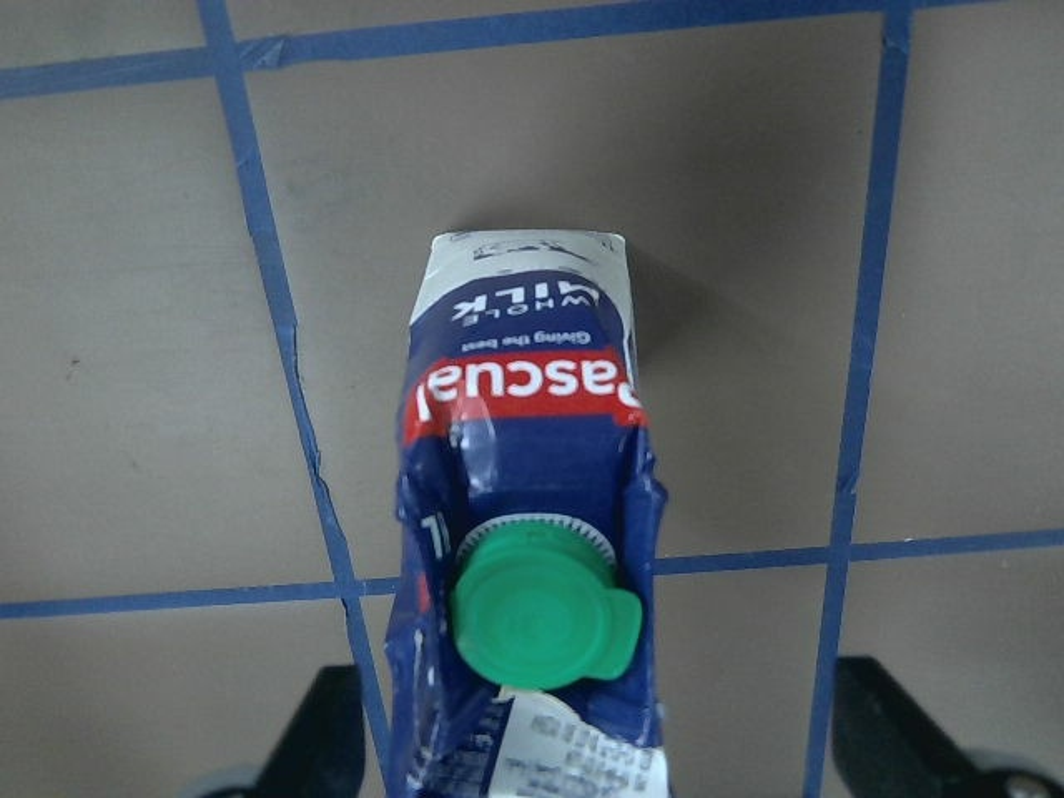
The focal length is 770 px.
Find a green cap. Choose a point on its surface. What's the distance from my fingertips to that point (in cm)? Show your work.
Where the fingertips would meet: at (594, 682), depth ≈ 16.0 cm
Green cap: at (541, 619), depth ≈ 14.0 cm
Ahead = object depth − fingertip depth = 14.0 − 16.0 = -2.0 cm
Right of the fingertips ≈ -1.1 cm
Down from the fingertips ≈ -1.9 cm
Straight-line distance = √(ahead² + right² + down²) = √((-2.0)² + (-1.1)² + (-1.9)²) = 3.0 cm
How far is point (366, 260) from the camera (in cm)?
30.6
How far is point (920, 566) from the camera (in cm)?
37.4
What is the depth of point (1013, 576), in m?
0.378
